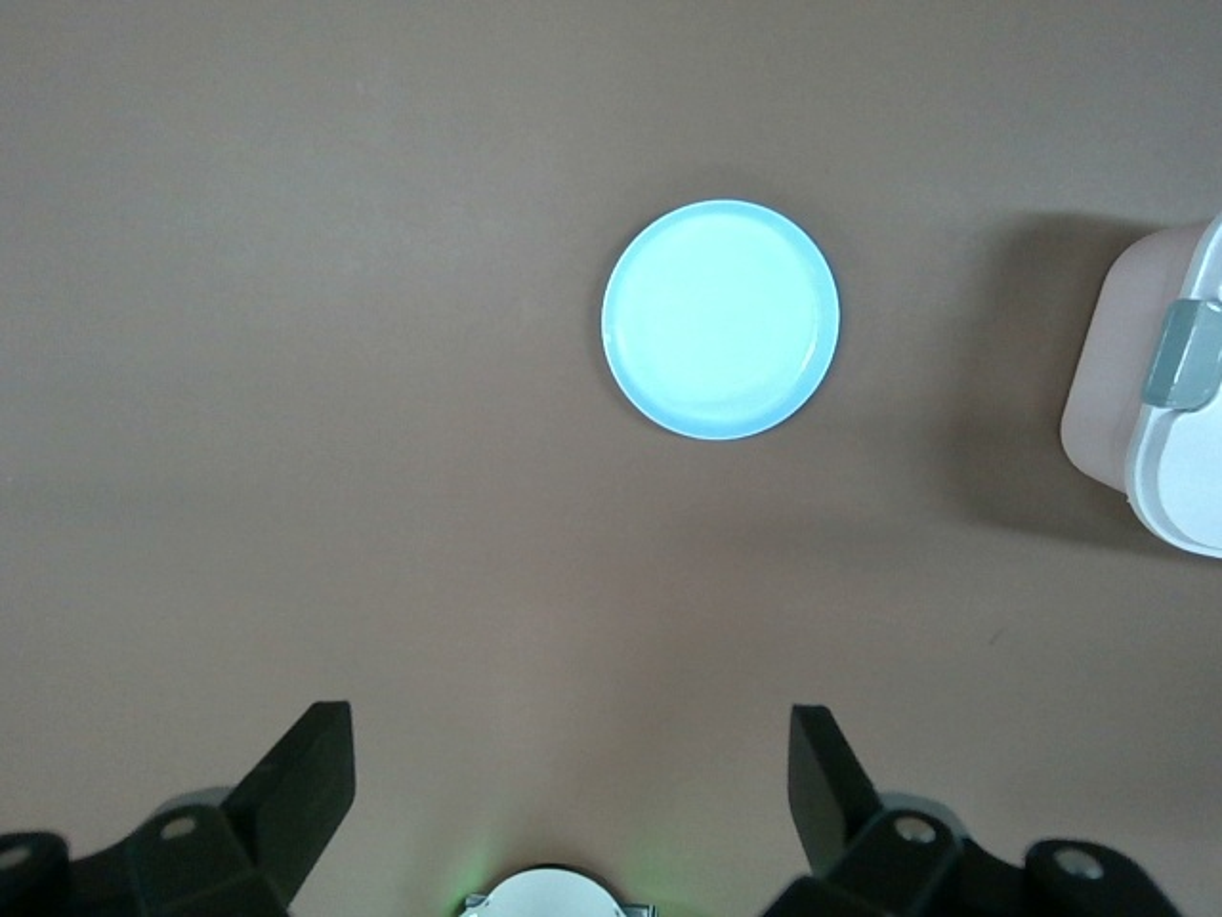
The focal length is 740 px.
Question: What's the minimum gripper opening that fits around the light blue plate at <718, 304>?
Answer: Approx. 7.2 in.

